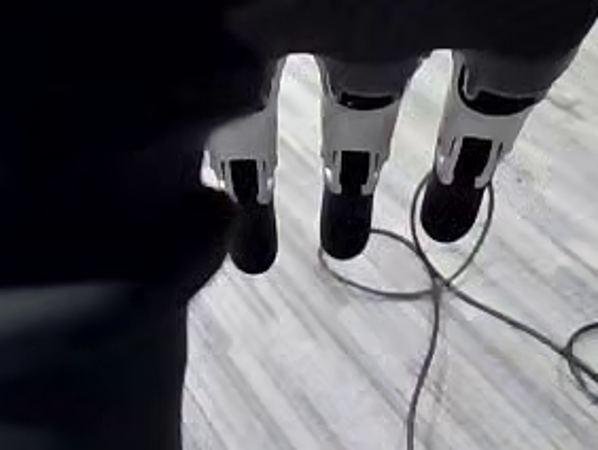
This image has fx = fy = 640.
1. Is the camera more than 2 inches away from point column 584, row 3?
Yep.
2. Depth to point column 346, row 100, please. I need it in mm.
161 millimeters.
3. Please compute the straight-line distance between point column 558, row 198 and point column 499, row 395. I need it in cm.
28.6 centimeters.
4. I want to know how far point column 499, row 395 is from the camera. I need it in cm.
63.3 centimeters.
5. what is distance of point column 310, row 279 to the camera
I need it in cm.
78.9 centimeters.
